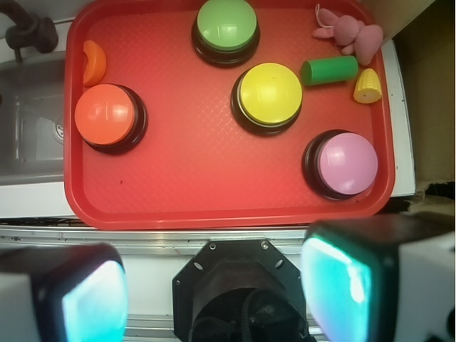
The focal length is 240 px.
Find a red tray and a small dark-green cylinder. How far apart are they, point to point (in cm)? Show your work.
Red tray: at (199, 179), depth ≈ 30.4 cm
Small dark-green cylinder: at (328, 70), depth ≈ 27.6 cm
Gap in the image plane ≈ 20.5 cm
Depth gap = 30.4 - 27.6 = 2.8 cm
Distance = √(gap in the image plane² + depth gap²) = √(20.5² + 2.8²) = 20.7 cm
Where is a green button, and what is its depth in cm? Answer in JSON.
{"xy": [226, 26], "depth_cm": 27.5}
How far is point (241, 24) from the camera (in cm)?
27.5
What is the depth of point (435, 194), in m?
0.290
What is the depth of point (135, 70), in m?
0.312
